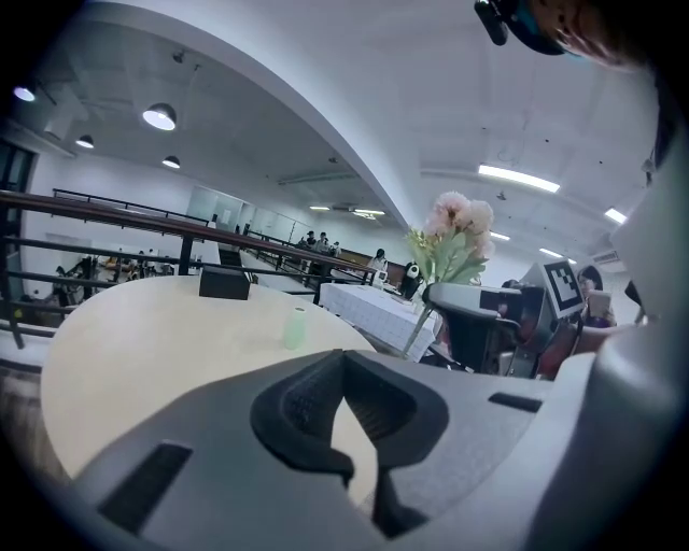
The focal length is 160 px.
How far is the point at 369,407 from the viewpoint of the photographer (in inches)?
3.11

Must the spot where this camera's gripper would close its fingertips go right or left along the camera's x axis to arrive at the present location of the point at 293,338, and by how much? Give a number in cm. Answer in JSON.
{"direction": "left", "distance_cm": 15.6}

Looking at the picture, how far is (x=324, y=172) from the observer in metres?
4.085

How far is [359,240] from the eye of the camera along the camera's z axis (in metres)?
5.469

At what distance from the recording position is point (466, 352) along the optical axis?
160 mm

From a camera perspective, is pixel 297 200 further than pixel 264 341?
Yes

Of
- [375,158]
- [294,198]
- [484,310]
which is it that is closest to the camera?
[484,310]

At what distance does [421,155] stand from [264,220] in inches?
201.07

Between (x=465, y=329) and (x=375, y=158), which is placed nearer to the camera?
(x=465, y=329)

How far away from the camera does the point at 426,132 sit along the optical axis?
2064 mm

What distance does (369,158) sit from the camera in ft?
5.400

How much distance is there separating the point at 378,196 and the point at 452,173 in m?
1.945

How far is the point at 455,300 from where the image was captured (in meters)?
0.145

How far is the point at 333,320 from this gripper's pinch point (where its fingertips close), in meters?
0.678

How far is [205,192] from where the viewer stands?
3.649m

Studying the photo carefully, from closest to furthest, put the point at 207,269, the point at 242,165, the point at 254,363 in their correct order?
1. the point at 254,363
2. the point at 207,269
3. the point at 242,165

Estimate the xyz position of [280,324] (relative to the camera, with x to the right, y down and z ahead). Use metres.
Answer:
(-0.235, 0.185, 0.560)

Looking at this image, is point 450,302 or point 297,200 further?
point 297,200

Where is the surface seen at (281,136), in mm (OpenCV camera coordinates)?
(-1336, -2937, 2700)

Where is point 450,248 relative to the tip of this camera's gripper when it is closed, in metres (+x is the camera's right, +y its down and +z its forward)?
(0.125, -0.086, 0.072)

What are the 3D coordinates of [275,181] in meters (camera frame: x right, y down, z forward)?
(-2.477, -3.322, 5.077)

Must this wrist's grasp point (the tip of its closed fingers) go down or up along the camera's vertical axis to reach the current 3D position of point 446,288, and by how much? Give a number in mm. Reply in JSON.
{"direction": "up", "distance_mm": 38}

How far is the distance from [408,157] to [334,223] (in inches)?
142.46

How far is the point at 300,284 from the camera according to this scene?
12.424 ft

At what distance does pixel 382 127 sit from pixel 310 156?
92.25 inches

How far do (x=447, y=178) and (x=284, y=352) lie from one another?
416.2 cm

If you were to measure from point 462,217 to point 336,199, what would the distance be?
239.49 inches
